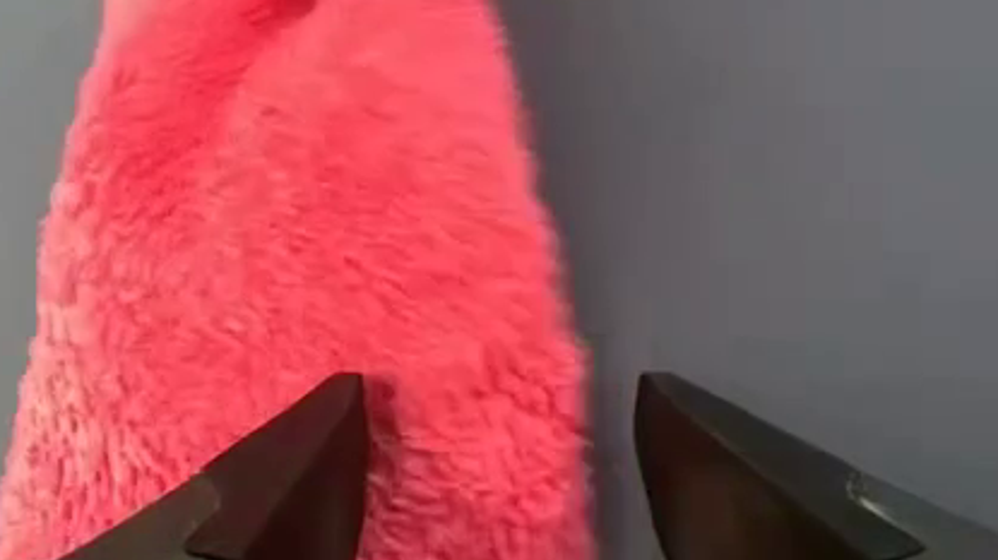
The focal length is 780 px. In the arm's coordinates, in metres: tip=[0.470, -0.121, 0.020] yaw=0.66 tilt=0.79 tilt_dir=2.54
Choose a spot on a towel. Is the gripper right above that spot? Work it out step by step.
Towel: pixel (301, 248)
Where the gripper would land: (499, 412)
Error right in the picture: about -0.027 m
Error up in the picture: about 0.025 m
Picture right, in the arm's axes = (cos(yaw), sin(yaw)) = (cos(0.66), sin(0.66)) = (0.790, 0.613)
Picture up, in the arm's axes = (-sin(yaw), cos(yaw)) = (-0.613, 0.790)
Move = error right * picture right + error up * picture up = -0.027 * (0.790, 0.613) + 0.025 * (-0.613, 0.790) = (-0.037, 0.003) m
Goal = tip + move = (0.470, -0.121) + (-0.037, 0.003) = (0.433, -0.118) m
Distance to move = sqrt((-0.037)^2 + 0.003^2) = 0.037 m
Lined up (within 0.02 m)? 0.037 >= 0.02, so no
